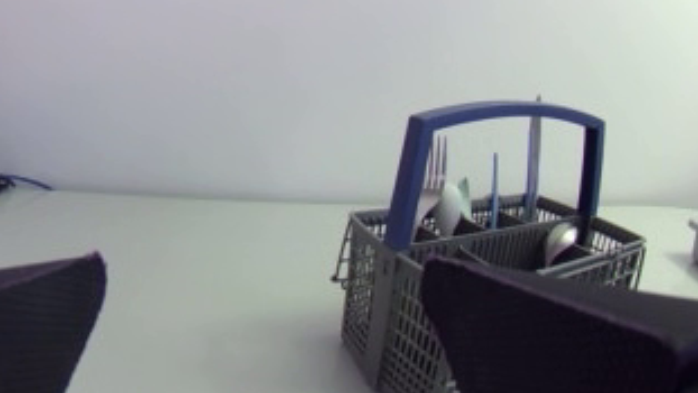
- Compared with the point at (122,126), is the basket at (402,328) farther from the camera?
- No
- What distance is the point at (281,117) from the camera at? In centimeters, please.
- 77.6cm
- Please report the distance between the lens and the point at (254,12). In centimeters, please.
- 72.2cm
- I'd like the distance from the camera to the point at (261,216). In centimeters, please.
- 72.7cm
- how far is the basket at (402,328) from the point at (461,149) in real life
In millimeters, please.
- 554mm
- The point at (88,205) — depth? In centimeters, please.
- 68.8cm
